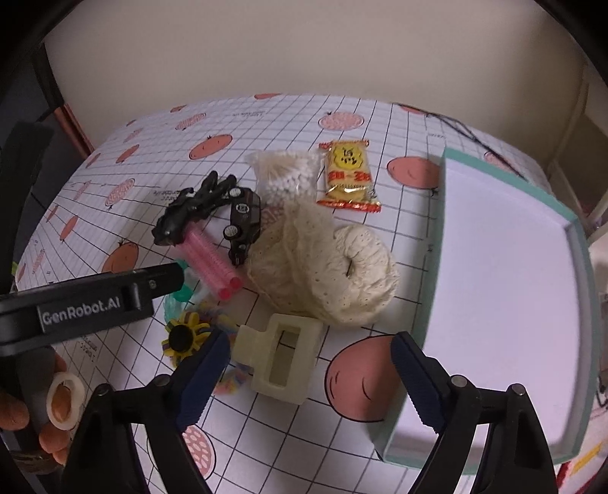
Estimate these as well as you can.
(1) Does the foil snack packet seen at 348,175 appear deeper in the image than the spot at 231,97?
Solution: no
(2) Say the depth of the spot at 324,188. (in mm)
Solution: 205 mm
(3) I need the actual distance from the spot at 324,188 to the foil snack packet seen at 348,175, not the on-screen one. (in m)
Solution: 0.025 m
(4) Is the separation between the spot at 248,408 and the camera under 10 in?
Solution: yes
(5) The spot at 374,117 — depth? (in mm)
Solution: 300 mm
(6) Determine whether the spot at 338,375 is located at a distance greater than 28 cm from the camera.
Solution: no
